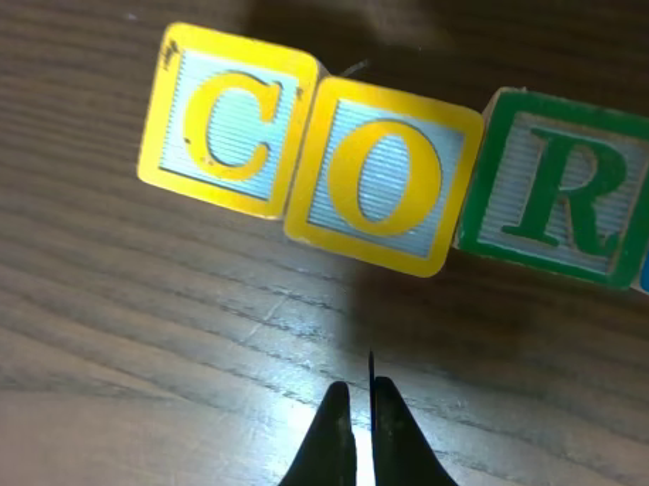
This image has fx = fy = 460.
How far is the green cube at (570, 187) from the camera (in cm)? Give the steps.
Actual size ≈ 2.7 cm
Edges: (550, 270), (590, 105)
Apparent size = √((590 - 550)² + (270 - 105)²) = 170 px
Depth = focal length · actual size / apparent size = 460 · 2.7 / 170 = 7.3 cm
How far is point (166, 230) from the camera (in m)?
0.120
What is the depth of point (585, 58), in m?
0.099
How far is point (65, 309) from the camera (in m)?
0.128
